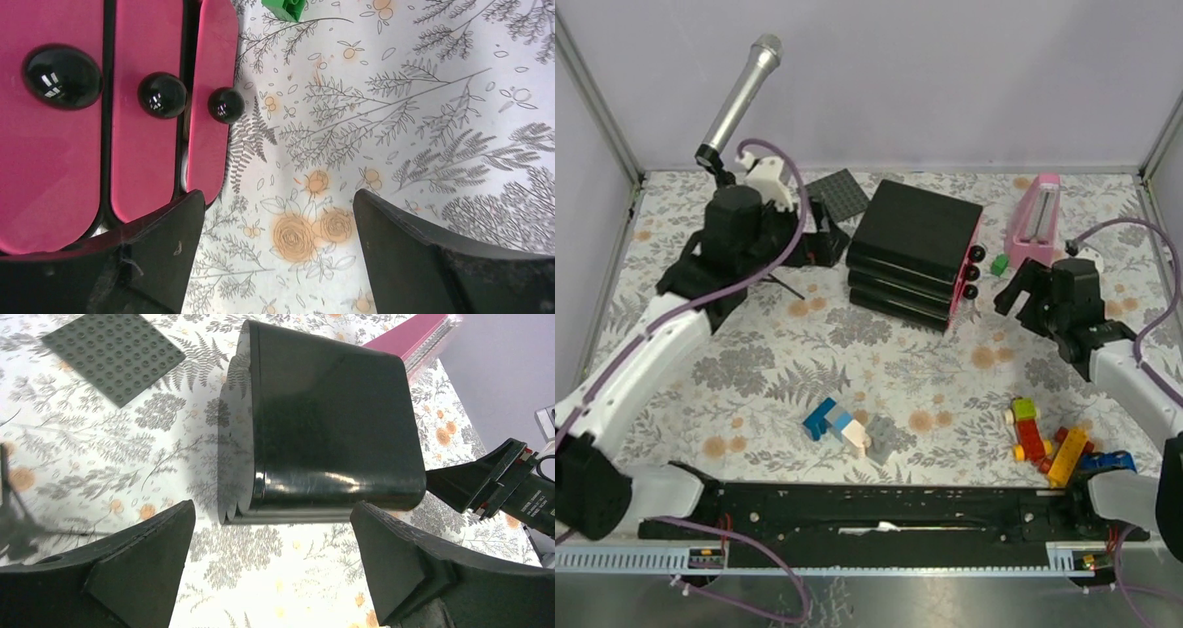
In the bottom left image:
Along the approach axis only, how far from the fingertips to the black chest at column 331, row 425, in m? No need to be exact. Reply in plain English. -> The fingertips would draw level with the black chest at column 331, row 425 after a forward move of 0.13 metres.
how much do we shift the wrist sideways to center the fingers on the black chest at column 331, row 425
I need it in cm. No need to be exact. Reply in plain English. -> The left/right gap between the gripper fingers and the black chest at column 331, row 425 measures 5 centimetres right.
